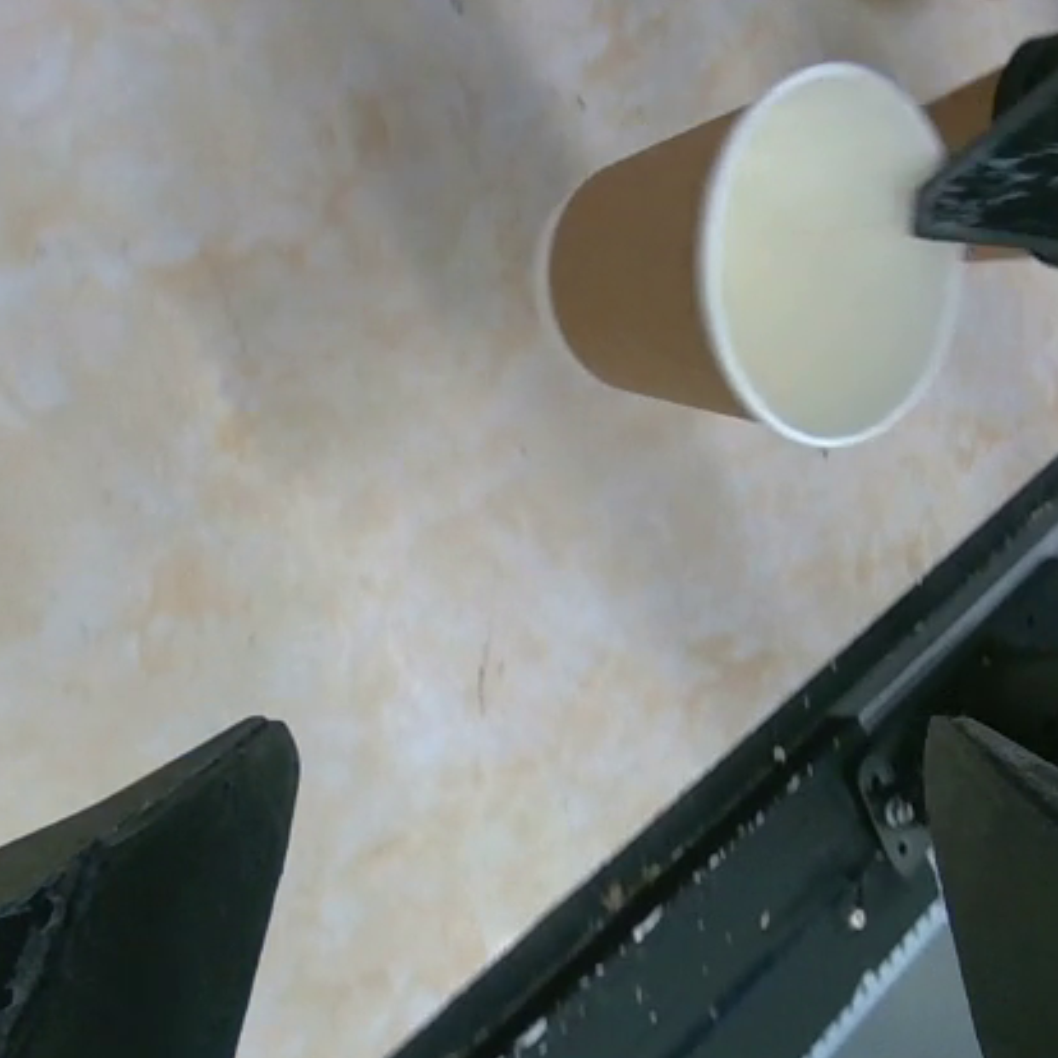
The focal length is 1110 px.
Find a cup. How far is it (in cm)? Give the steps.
Pixel: (824, 341)
Endpoints: (564, 205), (962, 272)
Apparent size = √((962 - 564)² + (272 - 205)²) = 404 px
Real size ≈ 10.7 cm
Distance = focal length × real size / apparent size = 1110 × 10.7 / 404 = 29.4 cm
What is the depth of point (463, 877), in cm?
39.8
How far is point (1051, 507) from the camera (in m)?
0.614
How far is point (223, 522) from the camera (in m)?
0.339
